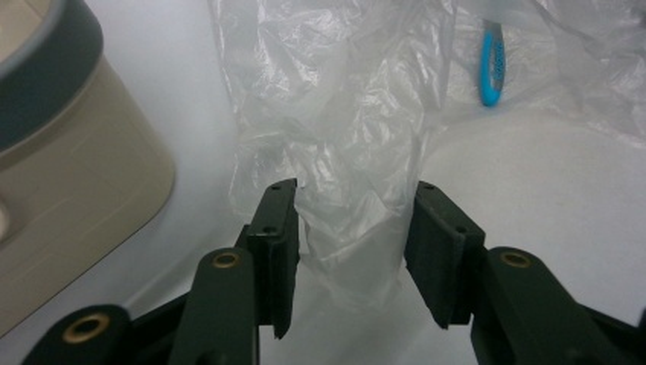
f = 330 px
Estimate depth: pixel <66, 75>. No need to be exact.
85mm
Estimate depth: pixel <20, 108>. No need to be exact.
79mm
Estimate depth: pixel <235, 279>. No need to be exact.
64mm
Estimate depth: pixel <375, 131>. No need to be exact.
167mm
